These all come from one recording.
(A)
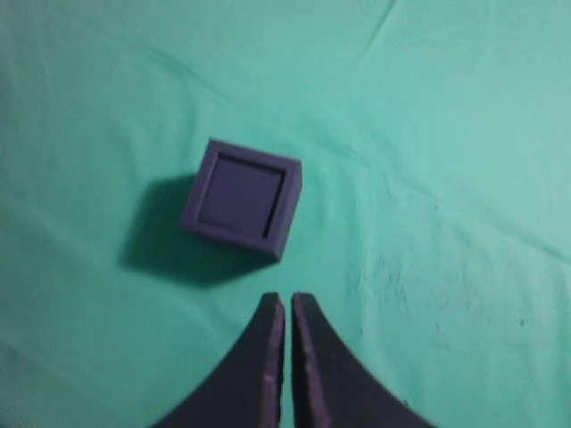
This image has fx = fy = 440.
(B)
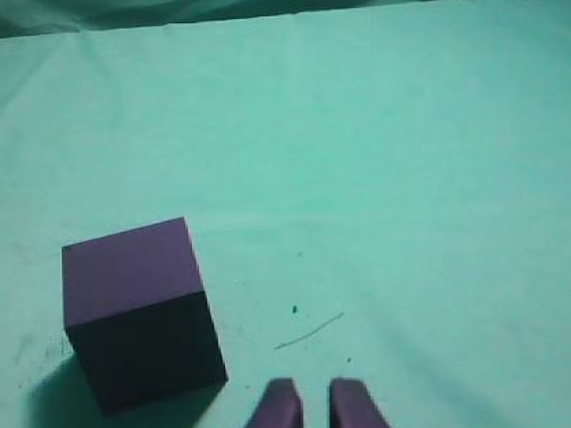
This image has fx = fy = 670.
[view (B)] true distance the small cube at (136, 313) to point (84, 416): 7 centimetres
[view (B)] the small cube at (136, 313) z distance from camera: 26 centimetres
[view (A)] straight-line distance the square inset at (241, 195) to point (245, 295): 11 centimetres
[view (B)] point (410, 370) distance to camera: 29 centimetres
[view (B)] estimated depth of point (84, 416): 29 centimetres
